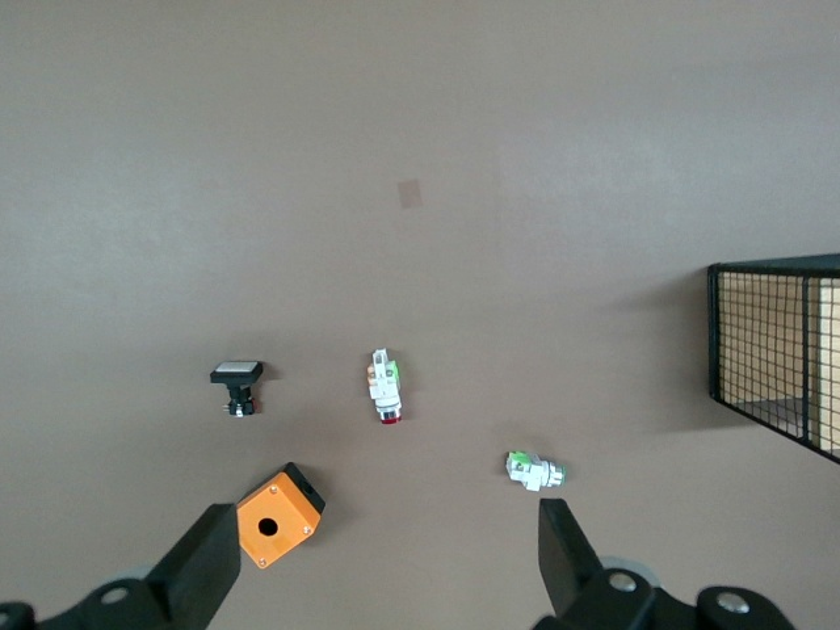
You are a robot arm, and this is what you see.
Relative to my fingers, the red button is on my left.
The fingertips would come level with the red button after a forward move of 0.394m.
